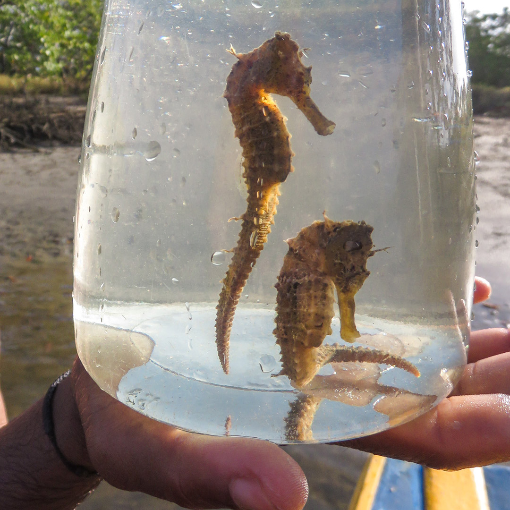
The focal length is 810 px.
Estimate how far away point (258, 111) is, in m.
0.301
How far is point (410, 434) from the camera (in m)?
0.326
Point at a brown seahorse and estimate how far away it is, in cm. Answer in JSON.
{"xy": [261, 154], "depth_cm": 30.2}
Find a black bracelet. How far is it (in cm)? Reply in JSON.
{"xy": [51, 429], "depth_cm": 45.5}
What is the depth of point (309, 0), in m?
0.319
